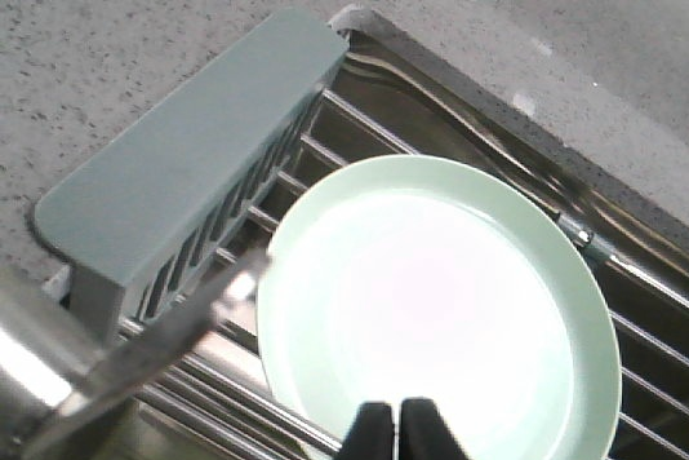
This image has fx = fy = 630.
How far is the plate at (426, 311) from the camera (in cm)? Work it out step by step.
Real size ≈ 18.3 cm
Opposite edges: (270, 246), (618, 391)
Size in the image = √((618 − 270)² + (391 − 246)²) = 377 px
Depth = focal length × real size / size in the image = 630 × 18.3 / 377 = 30.6 cm
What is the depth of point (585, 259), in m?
0.354
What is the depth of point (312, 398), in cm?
27.0
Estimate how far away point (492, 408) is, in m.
0.309
